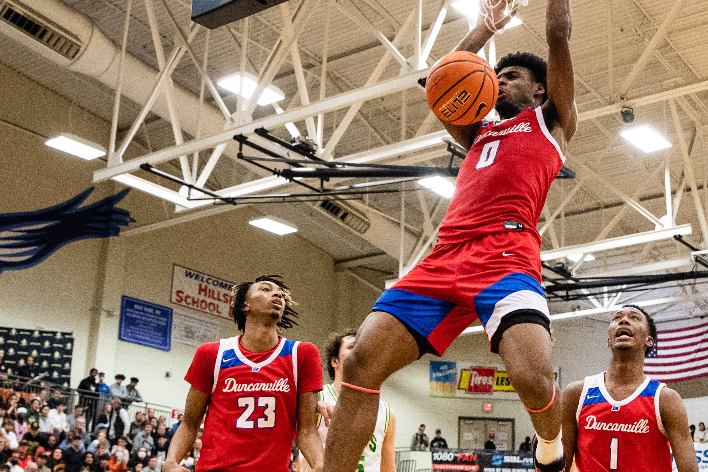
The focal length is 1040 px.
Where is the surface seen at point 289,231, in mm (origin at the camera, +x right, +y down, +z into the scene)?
(-1404, -91, 23578)

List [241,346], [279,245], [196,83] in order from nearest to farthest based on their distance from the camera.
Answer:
[241,346] → [196,83] → [279,245]

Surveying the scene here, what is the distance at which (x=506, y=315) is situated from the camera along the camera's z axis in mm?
3516

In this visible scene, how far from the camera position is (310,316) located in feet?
93.9

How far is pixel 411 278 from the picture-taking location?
12.1 ft

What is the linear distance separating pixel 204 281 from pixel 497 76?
22.5m

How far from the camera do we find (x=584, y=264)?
28.9 metres

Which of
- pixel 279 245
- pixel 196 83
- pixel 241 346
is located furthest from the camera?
pixel 279 245

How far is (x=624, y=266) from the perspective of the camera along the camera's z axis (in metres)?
28.4

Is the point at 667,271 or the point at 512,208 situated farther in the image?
the point at 667,271

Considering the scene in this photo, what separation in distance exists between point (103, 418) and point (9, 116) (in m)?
6.62

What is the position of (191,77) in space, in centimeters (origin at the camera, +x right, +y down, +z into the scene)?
(-325, -321, 2212)

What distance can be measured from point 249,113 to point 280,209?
38.5 ft

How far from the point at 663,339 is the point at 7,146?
52.1 ft

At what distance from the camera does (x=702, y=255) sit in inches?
747

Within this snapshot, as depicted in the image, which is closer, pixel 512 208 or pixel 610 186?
pixel 512 208

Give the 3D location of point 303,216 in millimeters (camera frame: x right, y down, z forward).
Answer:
(-1273, -505, 27835)

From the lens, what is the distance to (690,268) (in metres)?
26.0

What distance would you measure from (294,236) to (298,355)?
936 inches

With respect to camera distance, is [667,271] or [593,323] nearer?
[667,271]

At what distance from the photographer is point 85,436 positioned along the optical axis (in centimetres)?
1924

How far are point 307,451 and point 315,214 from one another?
2276 cm

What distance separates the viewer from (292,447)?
16.0 ft
